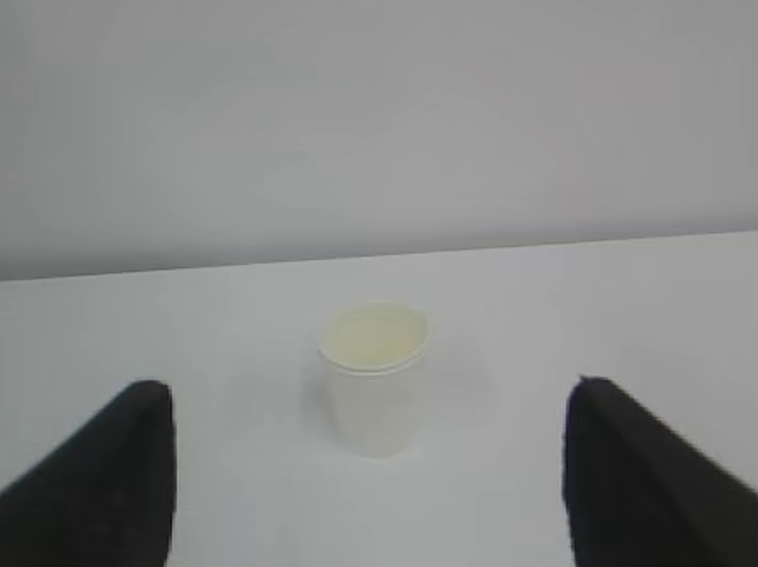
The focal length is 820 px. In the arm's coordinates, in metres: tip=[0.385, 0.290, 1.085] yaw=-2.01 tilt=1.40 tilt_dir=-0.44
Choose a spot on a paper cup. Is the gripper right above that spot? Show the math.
Paper cup: at (374, 376)
Where the gripper would land: below the image
Error right in the image ≈ 0.012 m
Error up in the image ≈ 0.294 m
Image right, in the arm's axes = (cos(yaw), sin(yaw)) = (cos(-2.01), sin(-2.01)) = (-0.425, -0.905)
Image up, in the arm's axes = (-sin(yaw), cos(yaw)) = (0.905, -0.425)
Move = error right × image right + error up × image up = 0.012 × (-0.425, -0.905) + 0.294 × (0.905, -0.425) = (0.261, -0.136) m
New position = tip + move = (0.385, 0.290) + (0.261, -0.136) = (0.646, 0.154) m
Distance to move = √(0.261² + (-0.136)²) = 0.294 m
Lined up (within 0.02 m)? 0.294 ≥ 0.02, so no
